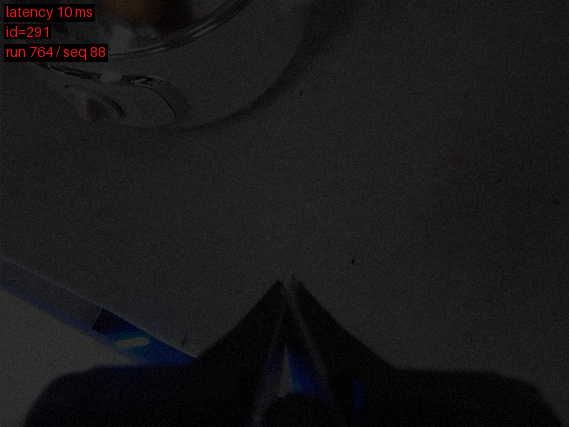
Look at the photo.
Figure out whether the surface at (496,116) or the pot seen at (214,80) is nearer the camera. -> pot seen at (214,80)
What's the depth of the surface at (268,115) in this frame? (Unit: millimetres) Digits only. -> 387
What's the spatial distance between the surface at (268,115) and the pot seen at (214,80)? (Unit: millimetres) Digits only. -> 96
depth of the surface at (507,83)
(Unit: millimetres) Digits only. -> 382
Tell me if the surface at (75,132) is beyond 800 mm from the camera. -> no
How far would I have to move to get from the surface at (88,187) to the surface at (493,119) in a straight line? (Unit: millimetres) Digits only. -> 387
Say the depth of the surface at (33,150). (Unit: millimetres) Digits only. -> 390
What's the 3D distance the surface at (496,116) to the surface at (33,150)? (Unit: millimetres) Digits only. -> 442
